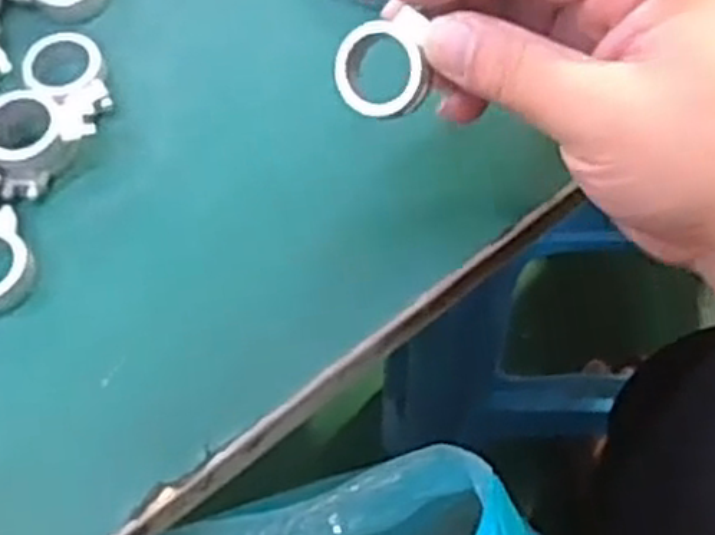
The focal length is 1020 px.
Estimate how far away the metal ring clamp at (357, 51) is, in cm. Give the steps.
Edges: (384, 13), (384, 120)
Real size ≈ 3.0 cm
Size in pixels = 120 - 13 = 107 px
Depth = focal length × real size / size in pixels = 1020 × 3.0 / 107 = 28.6 cm
